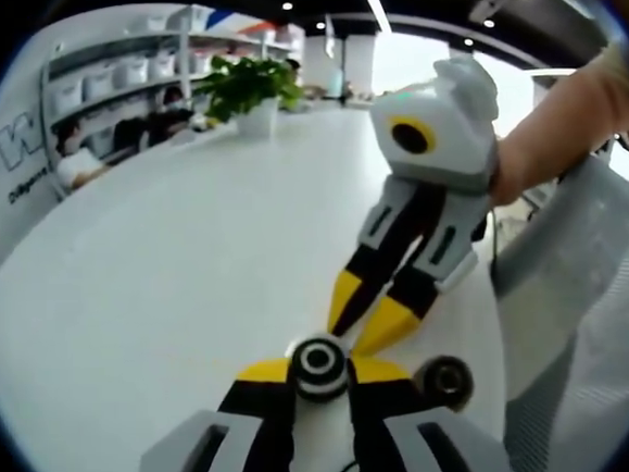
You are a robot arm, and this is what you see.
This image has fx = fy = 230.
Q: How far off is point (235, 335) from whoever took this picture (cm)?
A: 15.1 centimeters
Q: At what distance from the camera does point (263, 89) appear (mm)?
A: 584 millimeters
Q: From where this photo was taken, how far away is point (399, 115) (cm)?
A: 9.8 centimeters
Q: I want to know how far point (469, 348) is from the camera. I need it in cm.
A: 13.4 centimeters
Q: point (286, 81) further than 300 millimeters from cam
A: yes
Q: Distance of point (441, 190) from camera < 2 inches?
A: no
